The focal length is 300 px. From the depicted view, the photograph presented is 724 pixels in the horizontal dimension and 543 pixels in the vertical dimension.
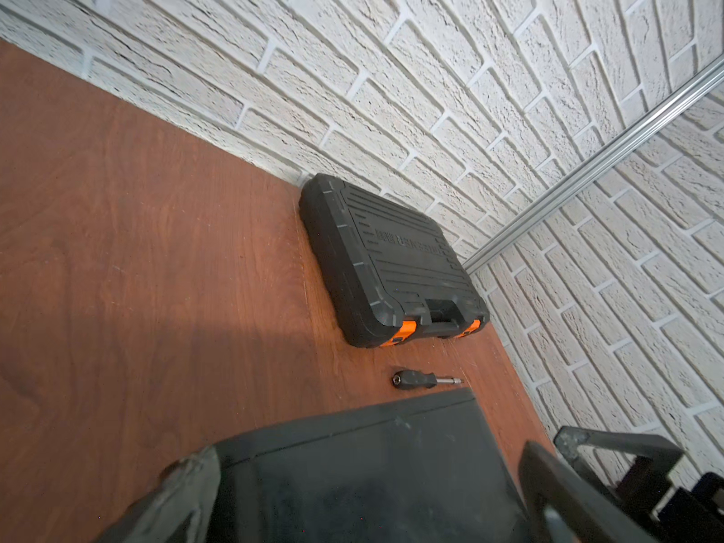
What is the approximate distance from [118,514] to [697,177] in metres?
0.981

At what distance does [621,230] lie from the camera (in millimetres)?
672

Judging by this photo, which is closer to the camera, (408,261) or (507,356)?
(408,261)

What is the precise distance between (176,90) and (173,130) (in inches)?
2.33

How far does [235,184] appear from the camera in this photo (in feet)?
1.546

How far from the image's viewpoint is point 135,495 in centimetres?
21.2

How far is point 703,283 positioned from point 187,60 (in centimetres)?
94.1

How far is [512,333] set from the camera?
0.804 metres

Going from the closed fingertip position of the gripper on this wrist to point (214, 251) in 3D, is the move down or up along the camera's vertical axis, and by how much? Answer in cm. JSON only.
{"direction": "up", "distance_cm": 7.5}

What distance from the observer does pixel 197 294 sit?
328 mm

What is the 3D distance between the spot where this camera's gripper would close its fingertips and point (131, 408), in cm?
23.7

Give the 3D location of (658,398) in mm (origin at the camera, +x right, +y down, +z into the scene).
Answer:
(572, 229, 561)

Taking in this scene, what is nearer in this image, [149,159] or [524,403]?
[149,159]

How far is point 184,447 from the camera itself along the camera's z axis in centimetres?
24.5

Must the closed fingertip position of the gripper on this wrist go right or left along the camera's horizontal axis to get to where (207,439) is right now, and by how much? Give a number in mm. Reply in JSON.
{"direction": "left", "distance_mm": 133}

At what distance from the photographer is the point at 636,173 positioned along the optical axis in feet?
2.212

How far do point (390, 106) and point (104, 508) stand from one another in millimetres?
579

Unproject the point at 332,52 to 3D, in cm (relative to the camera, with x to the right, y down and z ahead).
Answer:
(-4.3, -30.4, 46.3)

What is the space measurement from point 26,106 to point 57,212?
5.43 inches

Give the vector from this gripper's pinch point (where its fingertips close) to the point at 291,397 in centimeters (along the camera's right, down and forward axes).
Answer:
(-7.9, 7.4, 23.3)

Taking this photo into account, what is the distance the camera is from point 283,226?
482 mm

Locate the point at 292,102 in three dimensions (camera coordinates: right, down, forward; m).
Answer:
(-0.111, -0.255, 0.503)

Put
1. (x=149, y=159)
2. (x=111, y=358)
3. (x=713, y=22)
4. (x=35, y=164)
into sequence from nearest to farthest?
(x=111, y=358)
(x=35, y=164)
(x=149, y=159)
(x=713, y=22)

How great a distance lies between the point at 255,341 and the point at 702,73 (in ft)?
3.188

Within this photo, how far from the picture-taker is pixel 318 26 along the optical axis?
43.8 cm

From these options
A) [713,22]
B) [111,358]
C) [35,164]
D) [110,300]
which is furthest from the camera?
[713,22]

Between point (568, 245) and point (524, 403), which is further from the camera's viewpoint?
point (568, 245)
